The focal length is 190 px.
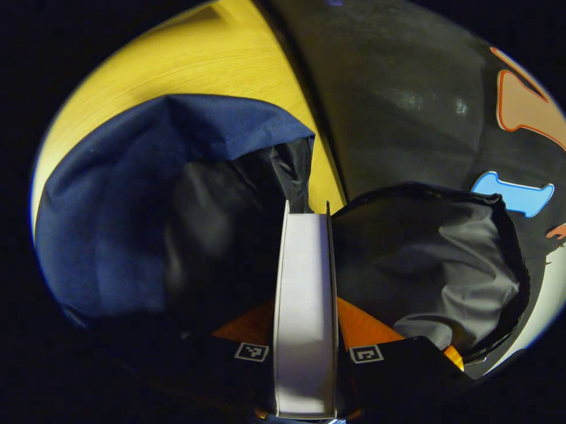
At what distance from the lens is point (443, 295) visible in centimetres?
7.6

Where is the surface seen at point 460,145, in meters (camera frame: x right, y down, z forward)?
(0.297, -0.136, 0.194)

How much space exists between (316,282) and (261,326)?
0.159ft

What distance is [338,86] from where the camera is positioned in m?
0.239

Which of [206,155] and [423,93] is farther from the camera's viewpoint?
[423,93]

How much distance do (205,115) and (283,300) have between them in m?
0.132

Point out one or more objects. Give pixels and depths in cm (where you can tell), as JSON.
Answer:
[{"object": "book", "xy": [306, 306], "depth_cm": 10.3}, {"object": "schoolbag", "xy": [126, 206]}]

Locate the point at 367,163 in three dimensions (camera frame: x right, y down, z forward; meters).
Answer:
(0.177, -0.120, 0.362)

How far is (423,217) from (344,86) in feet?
0.878

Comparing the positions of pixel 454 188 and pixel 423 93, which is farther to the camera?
pixel 454 188

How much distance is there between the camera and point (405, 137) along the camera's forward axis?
0.841 ft

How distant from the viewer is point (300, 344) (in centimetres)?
8.5

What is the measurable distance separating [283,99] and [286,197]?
182mm

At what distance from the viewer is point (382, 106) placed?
228 millimetres

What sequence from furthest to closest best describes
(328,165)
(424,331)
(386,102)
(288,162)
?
(328,165) > (386,102) > (288,162) > (424,331)

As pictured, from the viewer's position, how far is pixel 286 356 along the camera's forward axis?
7.9cm

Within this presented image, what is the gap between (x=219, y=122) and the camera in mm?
93

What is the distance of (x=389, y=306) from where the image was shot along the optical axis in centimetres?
9.4
